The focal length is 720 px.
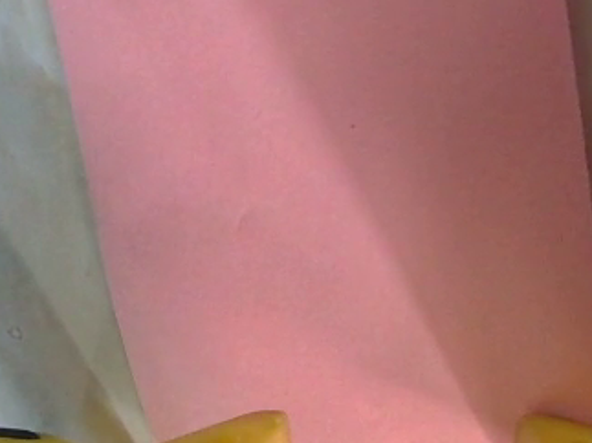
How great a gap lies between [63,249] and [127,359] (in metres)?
0.027

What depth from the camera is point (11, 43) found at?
0.500 feet

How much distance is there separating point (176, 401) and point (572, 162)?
10.0 centimetres

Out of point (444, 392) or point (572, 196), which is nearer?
point (572, 196)

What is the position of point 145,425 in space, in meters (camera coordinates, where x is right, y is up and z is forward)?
(-0.031, -0.043, 0.161)

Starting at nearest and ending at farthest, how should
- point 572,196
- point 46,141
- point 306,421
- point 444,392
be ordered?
point 572,196 < point 444,392 < point 306,421 < point 46,141

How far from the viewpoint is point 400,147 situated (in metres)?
0.091

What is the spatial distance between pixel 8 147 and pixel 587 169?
5.18 inches

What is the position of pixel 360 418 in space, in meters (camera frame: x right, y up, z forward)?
(0.010, -0.030, 0.111)

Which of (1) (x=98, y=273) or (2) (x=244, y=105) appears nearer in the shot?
(2) (x=244, y=105)

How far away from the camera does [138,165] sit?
0.133 metres

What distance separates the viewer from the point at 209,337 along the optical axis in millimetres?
134

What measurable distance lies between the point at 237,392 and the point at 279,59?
2.44 inches

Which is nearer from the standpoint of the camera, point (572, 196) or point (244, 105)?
point (572, 196)

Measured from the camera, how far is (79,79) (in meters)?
0.139

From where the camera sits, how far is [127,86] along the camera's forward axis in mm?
129

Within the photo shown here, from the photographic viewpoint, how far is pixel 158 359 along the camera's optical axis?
0.487ft

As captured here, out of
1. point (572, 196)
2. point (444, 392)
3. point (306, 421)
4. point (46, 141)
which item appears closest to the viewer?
point (572, 196)

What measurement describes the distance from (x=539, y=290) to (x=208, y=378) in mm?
74

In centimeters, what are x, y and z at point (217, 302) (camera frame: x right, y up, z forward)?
(-1.3, -1.4, 12.9)

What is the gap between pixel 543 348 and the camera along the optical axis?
84 millimetres

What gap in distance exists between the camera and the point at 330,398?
0.375 ft

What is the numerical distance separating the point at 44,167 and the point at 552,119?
11.4cm
